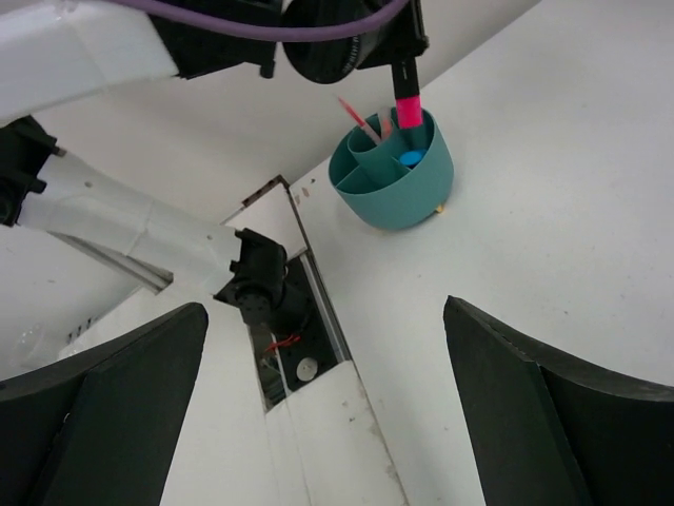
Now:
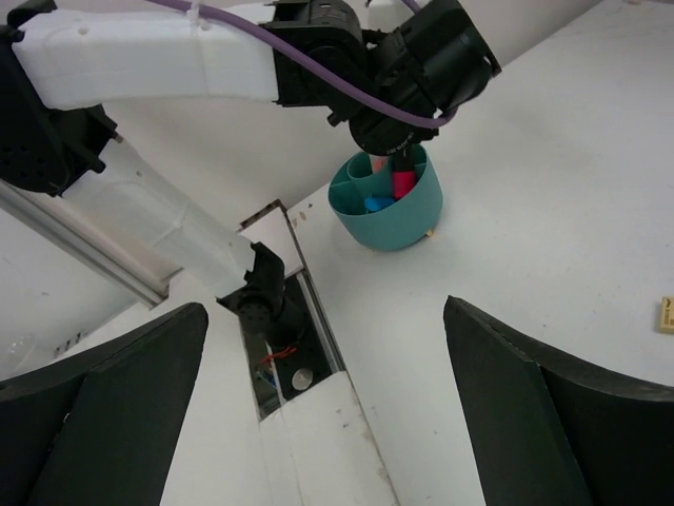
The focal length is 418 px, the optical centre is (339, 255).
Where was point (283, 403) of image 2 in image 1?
[289, 394]
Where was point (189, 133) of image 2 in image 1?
[179, 109]
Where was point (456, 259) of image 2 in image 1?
[468, 238]
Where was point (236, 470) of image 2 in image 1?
[243, 463]
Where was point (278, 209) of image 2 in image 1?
[280, 185]
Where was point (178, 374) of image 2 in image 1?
on the gripper
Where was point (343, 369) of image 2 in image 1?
[349, 358]
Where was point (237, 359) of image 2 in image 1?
[242, 347]
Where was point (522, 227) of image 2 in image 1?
[541, 200]
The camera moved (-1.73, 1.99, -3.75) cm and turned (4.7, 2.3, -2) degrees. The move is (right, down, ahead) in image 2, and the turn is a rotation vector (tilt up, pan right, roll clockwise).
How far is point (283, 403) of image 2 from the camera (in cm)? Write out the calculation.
In image 1: (289, 394)
Lens distortion: small
Without the rotation = (289, 394) rotated by (-4.7, -2.3, 2) degrees = (264, 432)
Parallax in y = 432 - 403 = 29 px
Pixels from centre = 432 - 255 = 177 px
Depth = (focal length * move down - pixels from centre * move ahead) / parallax = (418 * 1.99 - 177 * (-3.75)) / 29 = (831.82 - (-663.75)) / 29 = 1495.57 / 29 = 51.6 cm
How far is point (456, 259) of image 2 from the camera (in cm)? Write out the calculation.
In image 1: (468, 238)
Lens distortion: small
Without the rotation = (468, 238) rotated by (-4.7, -2.3, 2) degrees = (450, 276)
Parallax in y = 276 - 259 = 17 px
Pixels from centre = 276 - 255 = 21 px
Depth = (focal length * move down - pixels from centre * move ahead) / parallax = (418 * 1.99 - 21 * (-3.75)) / 17 = (831.82 - (-78.75)) / 17 = 910.57 / 17 = 53.6 cm
